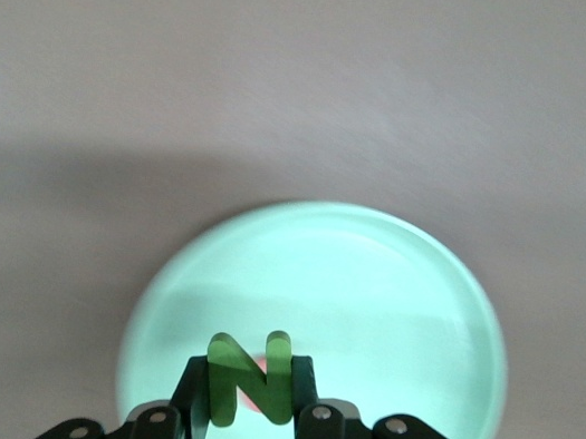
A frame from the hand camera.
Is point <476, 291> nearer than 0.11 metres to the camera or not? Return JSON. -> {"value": false}
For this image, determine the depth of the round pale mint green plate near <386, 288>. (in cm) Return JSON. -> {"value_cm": 23.8}
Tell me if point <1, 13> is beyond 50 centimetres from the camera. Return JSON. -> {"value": false}
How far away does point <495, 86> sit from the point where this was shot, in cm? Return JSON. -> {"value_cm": 23.5}
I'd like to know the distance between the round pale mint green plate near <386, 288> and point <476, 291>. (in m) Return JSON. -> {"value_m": 0.045}
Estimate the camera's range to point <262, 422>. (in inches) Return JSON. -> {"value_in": 9.5}
